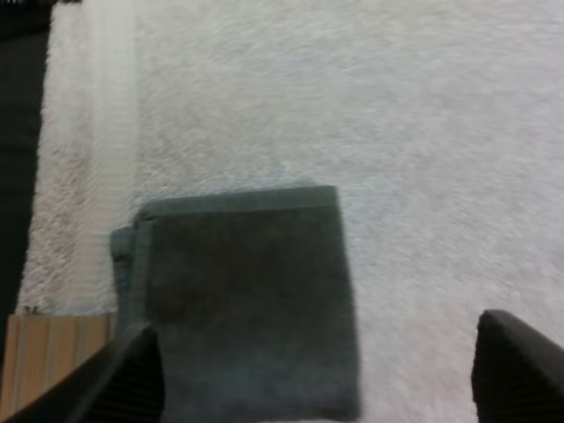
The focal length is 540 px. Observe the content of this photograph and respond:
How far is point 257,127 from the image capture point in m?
0.37

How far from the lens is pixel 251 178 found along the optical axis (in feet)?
1.20

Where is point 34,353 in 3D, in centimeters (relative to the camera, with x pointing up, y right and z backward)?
(-8.3, -16.2, -34.0)

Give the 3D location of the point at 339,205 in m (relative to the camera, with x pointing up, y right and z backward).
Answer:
(0.010, 0.031, -0.357)

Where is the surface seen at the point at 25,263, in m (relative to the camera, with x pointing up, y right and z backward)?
(-0.029, -0.179, -0.364)

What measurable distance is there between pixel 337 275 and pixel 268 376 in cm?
7.5

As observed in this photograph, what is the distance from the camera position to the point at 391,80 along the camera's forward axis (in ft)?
1.21

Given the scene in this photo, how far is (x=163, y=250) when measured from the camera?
342mm

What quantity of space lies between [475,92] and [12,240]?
327 millimetres

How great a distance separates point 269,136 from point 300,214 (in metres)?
0.07

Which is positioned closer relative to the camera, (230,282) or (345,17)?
(230,282)

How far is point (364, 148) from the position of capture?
0.36m

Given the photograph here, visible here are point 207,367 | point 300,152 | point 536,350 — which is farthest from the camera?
point 300,152

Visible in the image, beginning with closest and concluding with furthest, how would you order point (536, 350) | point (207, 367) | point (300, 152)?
point (536, 350) < point (207, 367) < point (300, 152)

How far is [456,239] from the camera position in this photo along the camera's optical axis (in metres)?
0.35

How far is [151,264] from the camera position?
0.34 meters

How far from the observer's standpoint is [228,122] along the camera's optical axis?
0.37m

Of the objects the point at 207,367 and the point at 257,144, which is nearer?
the point at 207,367

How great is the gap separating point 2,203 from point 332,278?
23.1 cm

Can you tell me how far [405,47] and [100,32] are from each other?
8.51 inches

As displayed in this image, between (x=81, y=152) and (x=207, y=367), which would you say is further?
(x=81, y=152)

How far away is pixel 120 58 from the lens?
384mm

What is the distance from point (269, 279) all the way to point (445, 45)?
0.20m
